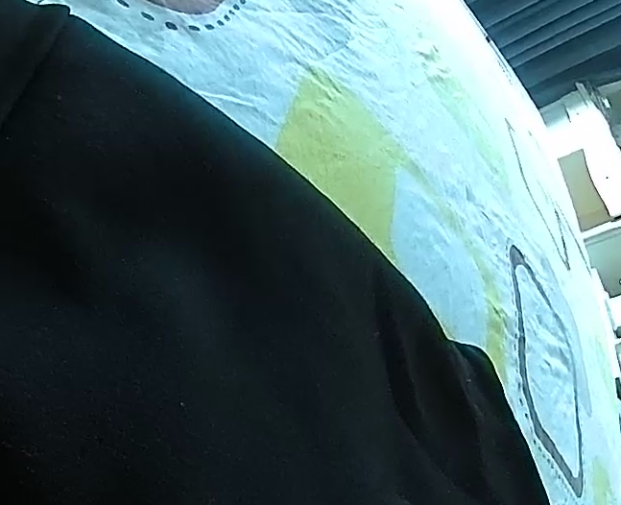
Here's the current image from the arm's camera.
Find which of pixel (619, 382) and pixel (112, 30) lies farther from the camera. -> Pixel (619, 382) is the farther one.
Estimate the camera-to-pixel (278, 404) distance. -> I'd say 0.159 meters.
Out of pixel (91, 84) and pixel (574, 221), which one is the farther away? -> I think pixel (574, 221).
